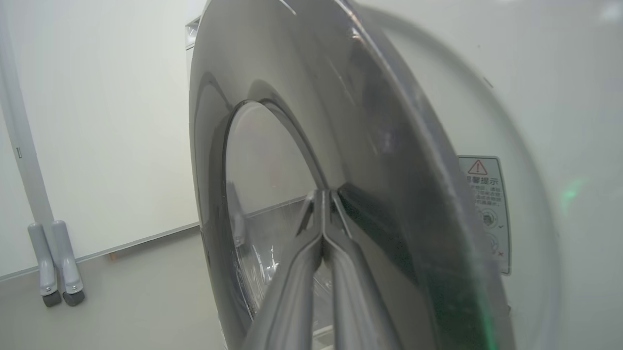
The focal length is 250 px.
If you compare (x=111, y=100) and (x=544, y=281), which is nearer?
(x=544, y=281)

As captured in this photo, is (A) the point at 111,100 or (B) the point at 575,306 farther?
(A) the point at 111,100

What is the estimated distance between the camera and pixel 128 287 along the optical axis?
0.817 metres

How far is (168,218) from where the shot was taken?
102.0 cm

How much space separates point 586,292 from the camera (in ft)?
0.353

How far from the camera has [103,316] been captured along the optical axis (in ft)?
2.304

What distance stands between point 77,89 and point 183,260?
0.704m

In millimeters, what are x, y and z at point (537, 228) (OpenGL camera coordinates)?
(114, -27, -123)

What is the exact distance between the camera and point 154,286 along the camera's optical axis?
833 mm

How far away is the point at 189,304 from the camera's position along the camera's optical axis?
2.502 ft

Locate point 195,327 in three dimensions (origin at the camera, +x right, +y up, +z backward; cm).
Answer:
(-32.0, -42.1, -68.1)

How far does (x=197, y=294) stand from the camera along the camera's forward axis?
805mm

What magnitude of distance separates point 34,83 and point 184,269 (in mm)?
787

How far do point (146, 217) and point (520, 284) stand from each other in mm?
1145

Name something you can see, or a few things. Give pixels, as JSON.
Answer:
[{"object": "washing machine", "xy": [571, 120]}, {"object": "warning label", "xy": [488, 211]}]

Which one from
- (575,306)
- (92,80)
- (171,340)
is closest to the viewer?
(575,306)

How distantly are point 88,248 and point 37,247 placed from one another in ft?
0.479

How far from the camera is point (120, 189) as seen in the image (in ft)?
3.012
